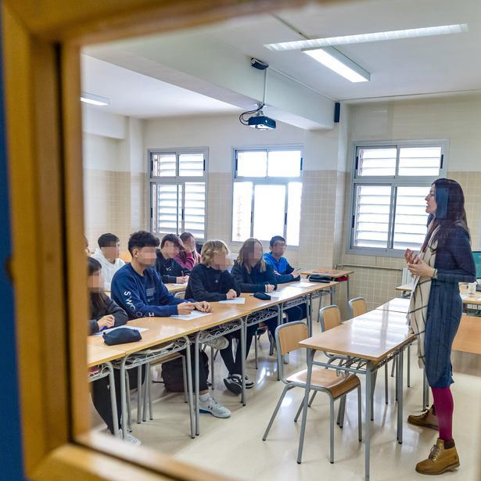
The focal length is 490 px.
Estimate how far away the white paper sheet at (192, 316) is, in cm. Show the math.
Opposite edges: (170, 318), (210, 313)
Real span ≈ 31.8 cm
Span in the image = √((210 - 170)² + (318 - 313)²) = 40 px
Depth = focal length × real span / span in the image = 490 × 31.8 / 40 = 389.6 cm
